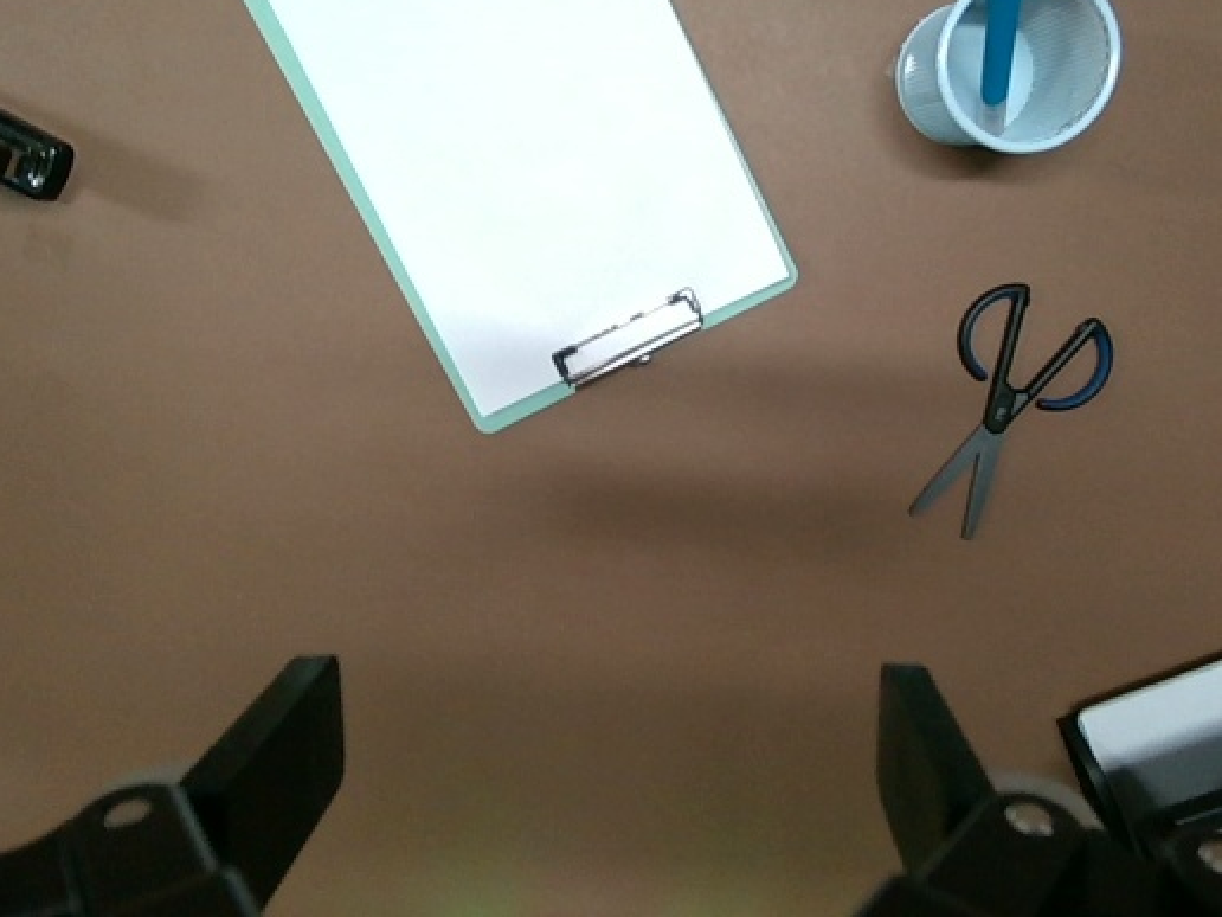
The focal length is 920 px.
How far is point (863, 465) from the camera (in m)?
0.578
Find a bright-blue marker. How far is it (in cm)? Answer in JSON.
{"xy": [1000, 36], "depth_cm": 44.9}
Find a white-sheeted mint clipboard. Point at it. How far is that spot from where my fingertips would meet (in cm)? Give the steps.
Where the fingertips would meet: at (617, 686), depth ≈ 16.4 cm
White-sheeted mint clipboard: at (512, 98), depth ≈ 53.8 cm
Forward = object depth − fingertip depth = 53.8 − 16.4 = 37.4 cm
Right of the fingertips ≈ -8.7 cm
Down from the fingertips ≈ -20.9 cm
Total distance = √(forward² + right² + down²) = √(37.4² + (-8.7)² + (-20.9)²) = 43.7 cm
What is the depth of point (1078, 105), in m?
0.459
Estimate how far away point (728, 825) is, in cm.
62.4
